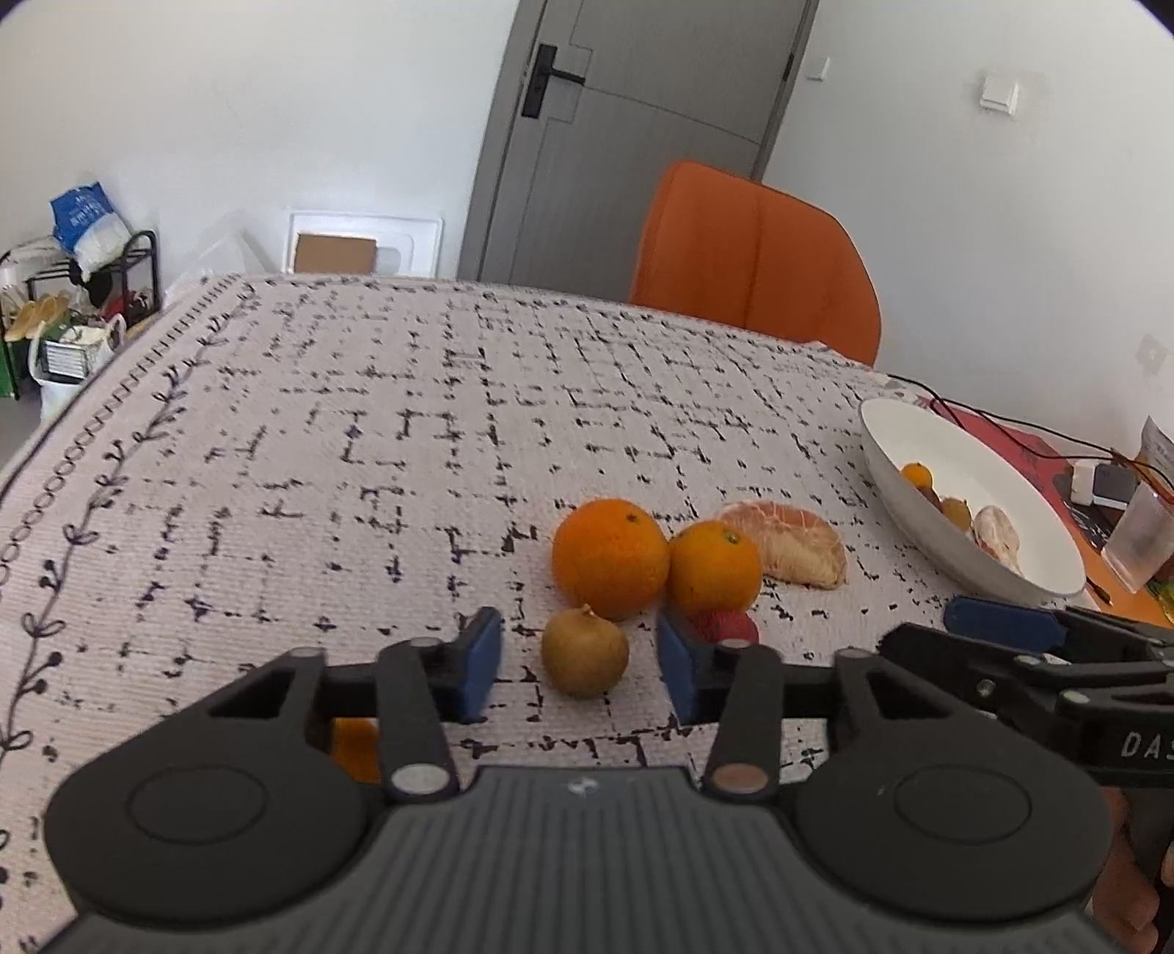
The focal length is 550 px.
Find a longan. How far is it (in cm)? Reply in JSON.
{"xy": [585, 652], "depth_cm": 15.4}
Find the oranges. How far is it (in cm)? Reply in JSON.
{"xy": [611, 558], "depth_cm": 17.5}
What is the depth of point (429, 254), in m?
1.471
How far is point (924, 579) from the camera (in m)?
0.259
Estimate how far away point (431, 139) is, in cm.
127.3
